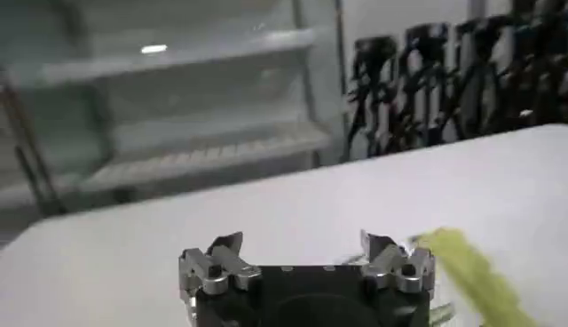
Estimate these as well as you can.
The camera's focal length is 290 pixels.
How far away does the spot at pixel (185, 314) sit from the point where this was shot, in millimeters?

The spot at pixel (185, 314) is at a depth of 304 millimeters.

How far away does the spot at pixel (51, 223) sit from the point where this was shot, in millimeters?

The spot at pixel (51, 223) is at a depth of 564 millimeters.

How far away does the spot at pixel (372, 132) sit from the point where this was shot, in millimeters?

The spot at pixel (372, 132) is at a depth of 1220 millimeters.

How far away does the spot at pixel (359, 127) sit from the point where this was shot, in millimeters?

The spot at pixel (359, 127) is at a depth of 1339 millimeters.

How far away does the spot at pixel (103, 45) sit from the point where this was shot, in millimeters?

The spot at pixel (103, 45) is at a depth of 1197 millimeters.

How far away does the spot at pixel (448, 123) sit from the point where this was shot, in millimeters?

The spot at pixel (448, 123) is at a depth of 1427 millimeters.

